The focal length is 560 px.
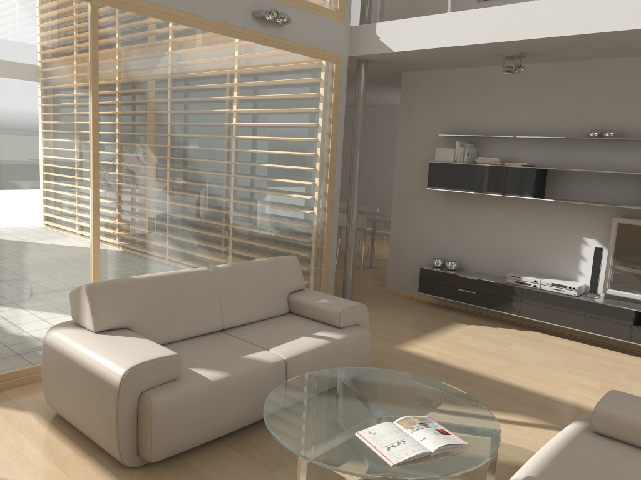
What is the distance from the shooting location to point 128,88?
4.05m

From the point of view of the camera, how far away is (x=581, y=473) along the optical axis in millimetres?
2281

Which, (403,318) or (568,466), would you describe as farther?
(403,318)

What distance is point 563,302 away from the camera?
17.5 feet

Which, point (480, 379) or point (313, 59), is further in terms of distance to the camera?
point (313, 59)

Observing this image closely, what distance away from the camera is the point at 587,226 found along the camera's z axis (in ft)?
17.8

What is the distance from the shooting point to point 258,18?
15.9 ft

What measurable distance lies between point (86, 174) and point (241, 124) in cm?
147

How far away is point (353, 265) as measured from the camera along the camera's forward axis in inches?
248

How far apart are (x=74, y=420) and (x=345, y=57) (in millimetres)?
4285

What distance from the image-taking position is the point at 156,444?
279 centimetres

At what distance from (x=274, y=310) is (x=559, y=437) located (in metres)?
2.18

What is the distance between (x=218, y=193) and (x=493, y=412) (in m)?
2.79

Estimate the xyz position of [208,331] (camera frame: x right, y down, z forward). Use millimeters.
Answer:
(-748, 614, 3714)

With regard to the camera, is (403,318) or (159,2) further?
(403,318)

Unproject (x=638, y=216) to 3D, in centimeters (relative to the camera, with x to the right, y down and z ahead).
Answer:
(294, -22, 512)

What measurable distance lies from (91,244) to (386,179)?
816cm

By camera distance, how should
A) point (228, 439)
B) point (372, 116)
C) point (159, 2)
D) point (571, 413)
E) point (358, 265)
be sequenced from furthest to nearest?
point (372, 116) > point (358, 265) > point (159, 2) > point (571, 413) > point (228, 439)

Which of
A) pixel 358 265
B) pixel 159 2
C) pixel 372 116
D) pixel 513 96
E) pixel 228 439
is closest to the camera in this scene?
pixel 228 439

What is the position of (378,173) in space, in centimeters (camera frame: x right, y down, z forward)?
(121, -140, 1163)

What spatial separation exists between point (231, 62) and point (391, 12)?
112 inches

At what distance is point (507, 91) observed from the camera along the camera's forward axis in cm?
584

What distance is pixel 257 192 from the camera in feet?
16.9
